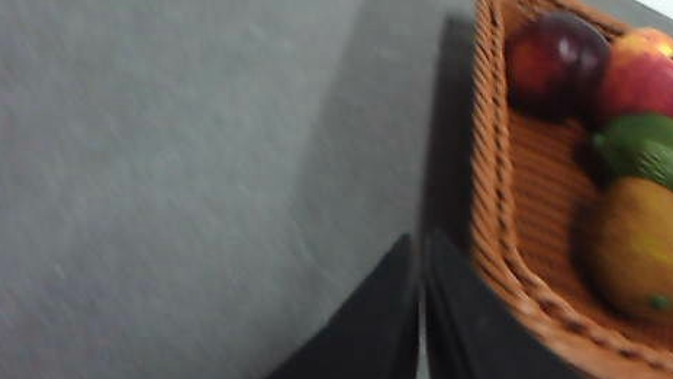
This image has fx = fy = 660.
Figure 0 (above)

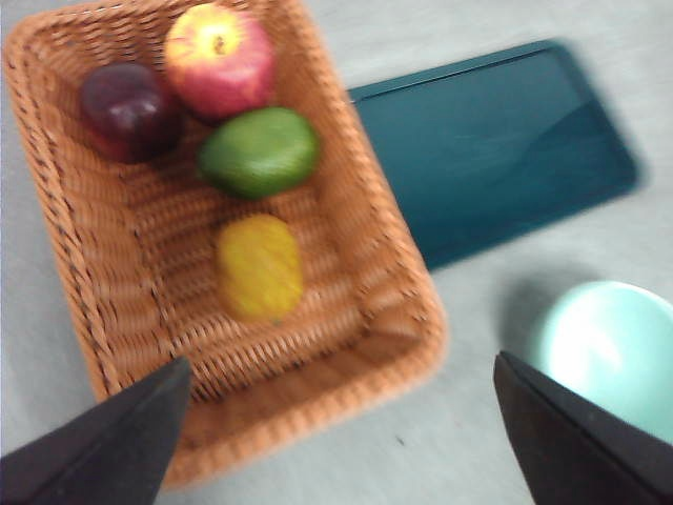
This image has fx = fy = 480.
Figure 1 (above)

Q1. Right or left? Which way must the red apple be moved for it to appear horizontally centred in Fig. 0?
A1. left

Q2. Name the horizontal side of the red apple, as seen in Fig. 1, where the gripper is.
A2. right

